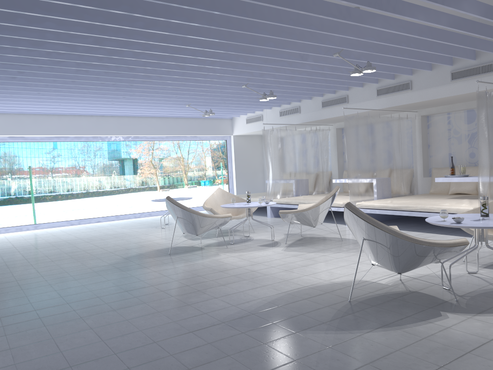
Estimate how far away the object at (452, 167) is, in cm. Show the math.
Edge pixels: (452, 156), (452, 175)
True span: about 29.6 cm
Span in the image = 175 - 156 = 19 px
Focal length: about 430 px
Distance from the camera = focal length * true span / span in the image = 430 * 29.6 / 19 = 669.9 cm
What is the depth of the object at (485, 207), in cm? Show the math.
Edge pixels: (484, 195), (485, 217)
True span: about 17.6 cm
Span in the image = sqrt((485 - 484)^2 + (217 - 195)^2) = 22 px
Distance from the camera = focal length * true span / span in the image = 430 * 17.6 / 22 = 344.0 cm
